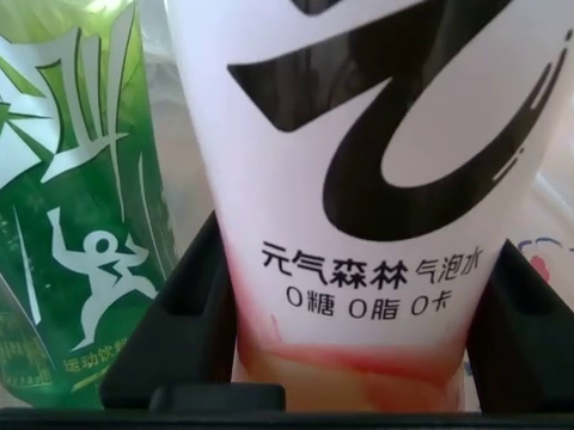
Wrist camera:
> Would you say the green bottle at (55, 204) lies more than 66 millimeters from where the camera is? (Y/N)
Y
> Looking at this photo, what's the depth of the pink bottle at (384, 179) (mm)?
53 millimeters
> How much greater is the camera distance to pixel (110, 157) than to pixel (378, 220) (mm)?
53 millimeters
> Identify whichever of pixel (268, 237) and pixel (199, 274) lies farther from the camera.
Pixel (199, 274)
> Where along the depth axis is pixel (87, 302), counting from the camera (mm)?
119 millimeters
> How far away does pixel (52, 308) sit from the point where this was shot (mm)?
116 millimeters
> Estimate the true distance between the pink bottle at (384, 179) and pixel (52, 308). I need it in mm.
106 millimeters
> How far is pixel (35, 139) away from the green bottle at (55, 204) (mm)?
18 millimeters
